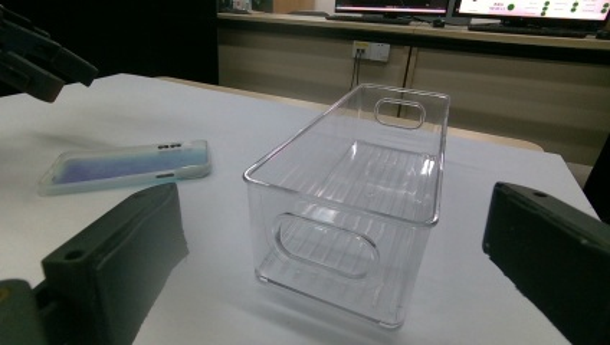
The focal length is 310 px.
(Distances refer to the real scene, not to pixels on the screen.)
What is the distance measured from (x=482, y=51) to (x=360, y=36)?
1.307 feet

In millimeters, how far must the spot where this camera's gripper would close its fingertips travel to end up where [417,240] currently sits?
55

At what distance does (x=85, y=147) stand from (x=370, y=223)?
359 mm

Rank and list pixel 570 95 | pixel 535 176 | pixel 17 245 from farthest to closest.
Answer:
pixel 570 95 → pixel 535 176 → pixel 17 245

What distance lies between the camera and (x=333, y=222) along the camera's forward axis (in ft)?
0.507

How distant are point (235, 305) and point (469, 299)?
0.142m

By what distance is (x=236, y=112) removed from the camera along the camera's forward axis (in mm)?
472

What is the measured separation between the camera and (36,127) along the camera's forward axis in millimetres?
404

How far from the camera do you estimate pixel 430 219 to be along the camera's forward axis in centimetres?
13.9

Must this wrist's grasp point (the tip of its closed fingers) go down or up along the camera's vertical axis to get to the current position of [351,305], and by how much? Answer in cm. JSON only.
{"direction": "down", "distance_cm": 7.0}

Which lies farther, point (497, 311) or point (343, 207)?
point (497, 311)

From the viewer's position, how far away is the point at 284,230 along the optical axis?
0.576 ft

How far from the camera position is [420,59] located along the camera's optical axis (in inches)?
55.22

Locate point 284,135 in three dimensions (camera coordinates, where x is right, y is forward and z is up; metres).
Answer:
(-0.026, 0.400, 0.046)

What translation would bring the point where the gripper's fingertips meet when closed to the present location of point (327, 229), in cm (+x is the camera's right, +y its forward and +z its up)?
(0.4, 5.9, -2.5)

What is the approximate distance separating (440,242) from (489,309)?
0.194ft

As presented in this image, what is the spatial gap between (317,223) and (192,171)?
0.648 ft

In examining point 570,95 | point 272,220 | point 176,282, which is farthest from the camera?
point 570,95

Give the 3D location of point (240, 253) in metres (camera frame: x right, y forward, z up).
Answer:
(-0.045, 0.219, -0.057)

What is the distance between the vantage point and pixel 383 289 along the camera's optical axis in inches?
6.38

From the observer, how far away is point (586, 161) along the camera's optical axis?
134.0cm

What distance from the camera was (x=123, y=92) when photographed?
54.4 centimetres

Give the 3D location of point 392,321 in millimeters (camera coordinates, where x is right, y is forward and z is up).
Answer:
(48, 169, -81)

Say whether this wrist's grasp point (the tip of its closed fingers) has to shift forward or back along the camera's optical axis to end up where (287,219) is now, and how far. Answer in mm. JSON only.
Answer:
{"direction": "forward", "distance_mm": 55}

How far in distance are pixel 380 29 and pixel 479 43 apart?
31.9cm

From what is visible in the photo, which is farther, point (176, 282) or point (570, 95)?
point (570, 95)

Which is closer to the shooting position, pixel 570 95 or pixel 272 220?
pixel 272 220
